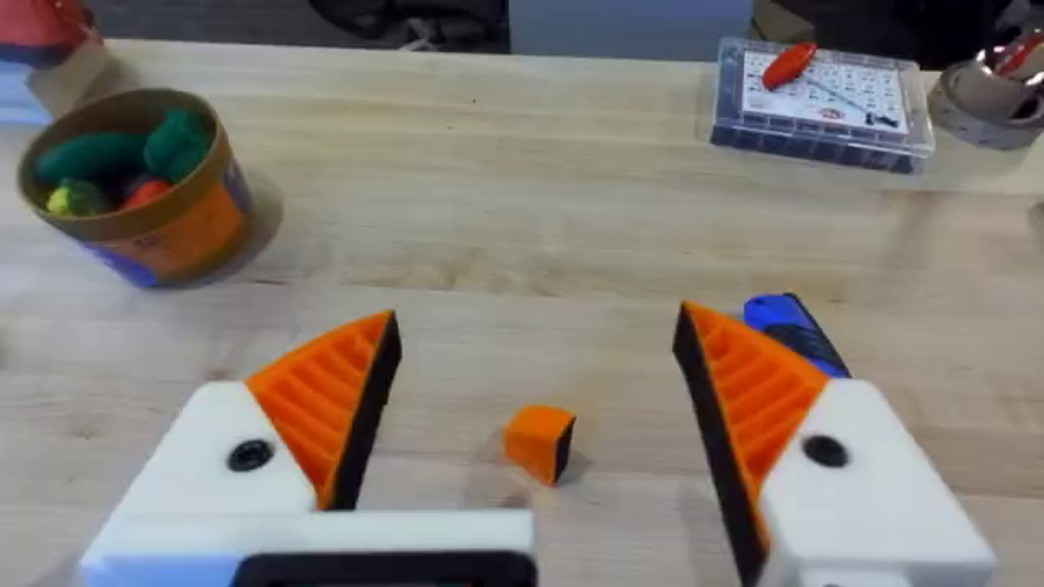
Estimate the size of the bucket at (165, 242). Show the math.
Actual size ≈ 15.6 cm
Opposite edges: (93, 102), (183, 283)
Apparent size = sqrt((183 - 93)^2 + (283 - 102)^2) = 202 px
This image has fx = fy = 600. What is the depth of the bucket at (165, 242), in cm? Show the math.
Depth = focal length * actual size / apparent size = 600 * 15.6 / 202 = 46.3 cm
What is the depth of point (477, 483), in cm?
39.7
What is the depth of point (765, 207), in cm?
53.3
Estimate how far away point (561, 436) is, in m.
0.331
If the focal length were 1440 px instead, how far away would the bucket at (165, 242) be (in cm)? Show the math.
Depth = focal length * actual size / apparent size = 1440 * 15.6 / 202 = 111.2 cm
